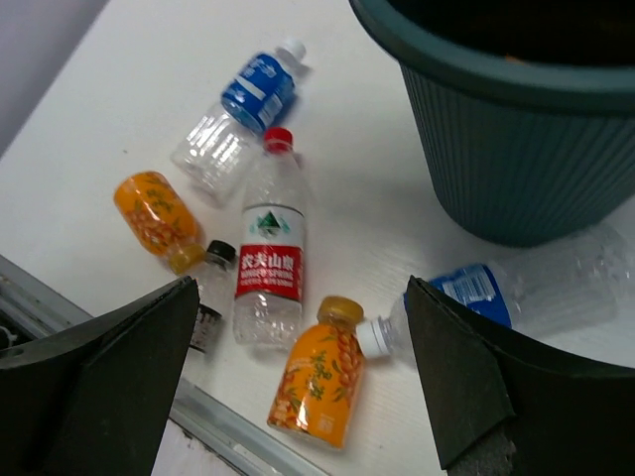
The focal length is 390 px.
The longest visible dimension of the orange bottle at [319, 374] is 0.11 metres.
From the look of it, the blue-label bottle at [516, 293] is 0.33 metres from the camera.
The orange bottle at [319, 374] is roughly 0.06 metres across.
The orange bottle at [319, 374] lies at roughly 0.29 metres from the camera.
The distance of the orange bottle at [319, 374] from the blue-label bottle at [516, 293] is about 0.18 metres.
